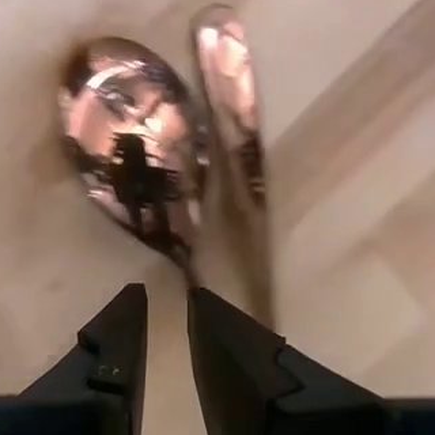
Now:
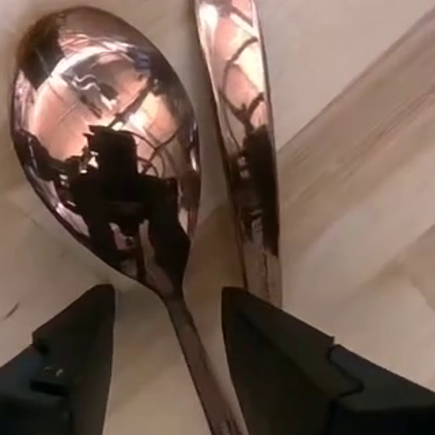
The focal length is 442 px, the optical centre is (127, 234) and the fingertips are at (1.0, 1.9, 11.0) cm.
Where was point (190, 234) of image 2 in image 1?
[201, 218]
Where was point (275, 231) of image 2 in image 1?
[265, 216]
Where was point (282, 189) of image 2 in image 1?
[272, 177]
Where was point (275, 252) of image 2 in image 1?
[266, 233]
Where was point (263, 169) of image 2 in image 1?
[254, 163]
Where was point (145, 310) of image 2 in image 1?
[167, 280]
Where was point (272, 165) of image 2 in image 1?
[261, 159]
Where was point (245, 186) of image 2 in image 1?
[241, 177]
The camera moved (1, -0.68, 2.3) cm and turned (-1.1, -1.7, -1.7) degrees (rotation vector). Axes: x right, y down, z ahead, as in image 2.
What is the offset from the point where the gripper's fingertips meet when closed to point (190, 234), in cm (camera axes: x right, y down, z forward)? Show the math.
Match in image 1: (201, 218)
Lens distortion: small
With the camera's turn undone = (201, 218) rotated by (1.1, 1.7, 1.7) degrees = (215, 212)
Shift in x = 215 - 190 = 25 px
Pixels from centre = 215 - 127 = 88 px
Depth = (focal length × move right - pixels from centre × move ahead) / shift = (442 × 1 - 88 × 2.3) / 25 = (442 - 202.4) / 25 = 239.6 / 25 = 9.6 cm
Right of the camera = (x - centre x) × depth / focal length = (190 - 127) × 9.6 / 442 = 1.4 cm
Down from the camera = (y - centre y) × depth / focal length = (234 - 234) × 9.6 / 442 = 0.0 cm
From the fingertips = (right, down, depth) - fingertips = (1.4, 0.0, 9.6) - (1.0, 1.9, 11.0) = (0.4, -1.9, -1.4) cm
Between the fingers? no
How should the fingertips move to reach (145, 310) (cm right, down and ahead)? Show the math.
Match in image 1: (167, 280)
Lens distortion: small
With the camera's turn undone = (167, 280) rotated by (1.1, 1.7, 1.7) degrees = (179, 273)
Shift in y = 273 - 310 = -37 px
Pixels from centre = 273 - 234 = 39 px
Depth = (focal length × move down - pixels from centre × move ahead) / shift = (442 × (-0.68) - 39 × 2.3) / (-37) = (-300.56 - 89.7) / (-37) = -390.26 / (-37) = 10.5 cm
Right of the camera = (x - centre x) × depth / focal length = (145 - 127) × 10.5 / 442 = 0.4 cm
Down from the camera = (y - centre y) × depth / focal length = (310 - 234) × 10.5 / 442 = 1.8 cm
From the fingertips = (right, down, depth) - fingertips = (0.4, 1.8, 10.5) - (1.0, 1.9, 11.0) = (-0.6, -0.1, -0.5) cm
Between the fingers? yes
